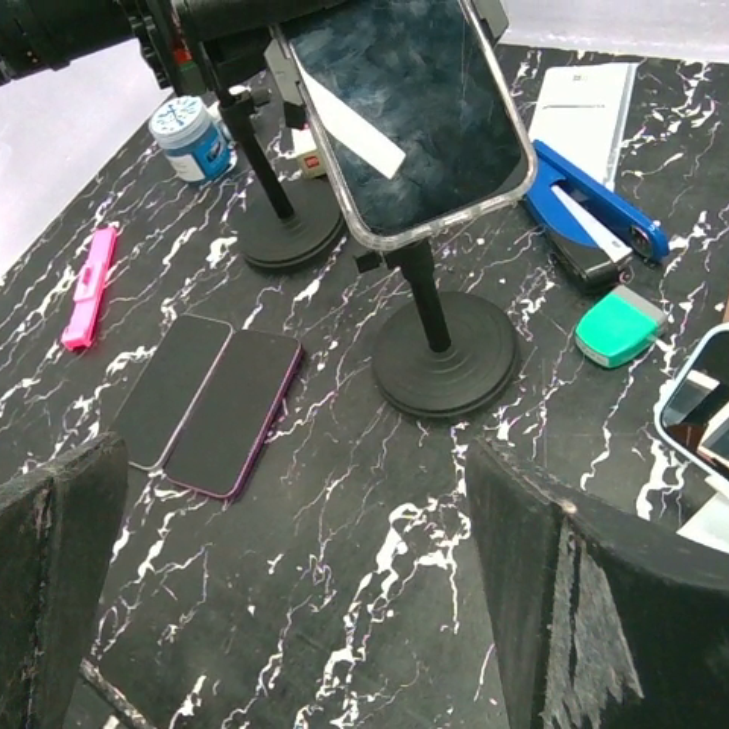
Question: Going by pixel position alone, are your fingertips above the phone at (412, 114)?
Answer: no

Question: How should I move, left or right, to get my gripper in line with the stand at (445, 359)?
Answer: right

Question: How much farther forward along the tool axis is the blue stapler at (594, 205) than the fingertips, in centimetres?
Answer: 34.4

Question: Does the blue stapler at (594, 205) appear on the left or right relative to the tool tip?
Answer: right

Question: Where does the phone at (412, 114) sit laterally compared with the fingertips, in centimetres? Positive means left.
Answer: -4.2

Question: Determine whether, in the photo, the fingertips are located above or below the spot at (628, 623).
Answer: above

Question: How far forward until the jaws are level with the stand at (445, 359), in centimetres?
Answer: 23.9

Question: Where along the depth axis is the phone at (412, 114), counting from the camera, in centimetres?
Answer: 24.6

